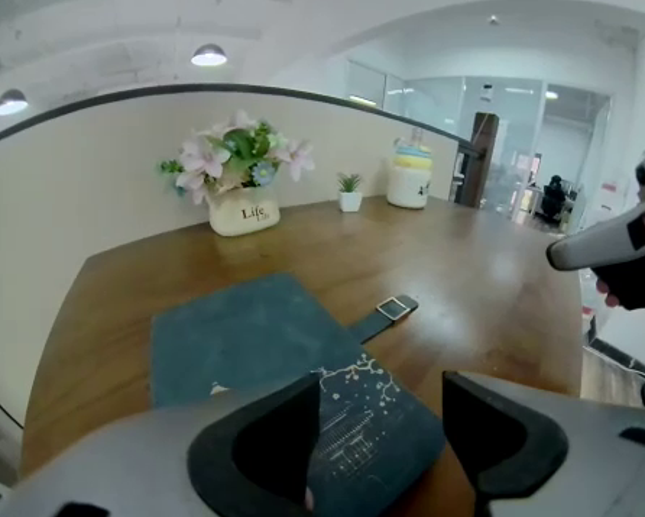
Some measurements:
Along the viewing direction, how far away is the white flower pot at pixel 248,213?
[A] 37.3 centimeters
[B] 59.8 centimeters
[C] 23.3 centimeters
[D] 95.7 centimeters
[A] 37.3 centimeters
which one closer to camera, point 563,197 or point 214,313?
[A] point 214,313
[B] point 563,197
[A] point 214,313
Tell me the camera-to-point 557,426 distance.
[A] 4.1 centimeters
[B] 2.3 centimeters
[B] 2.3 centimeters
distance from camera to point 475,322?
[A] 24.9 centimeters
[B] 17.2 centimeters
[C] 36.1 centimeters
[B] 17.2 centimeters
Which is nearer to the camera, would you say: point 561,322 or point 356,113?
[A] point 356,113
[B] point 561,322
[B] point 561,322
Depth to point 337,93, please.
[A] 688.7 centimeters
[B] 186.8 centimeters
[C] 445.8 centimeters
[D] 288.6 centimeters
[D] 288.6 centimeters
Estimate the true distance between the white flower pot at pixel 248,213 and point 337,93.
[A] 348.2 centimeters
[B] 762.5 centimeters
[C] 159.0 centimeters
[A] 348.2 centimeters
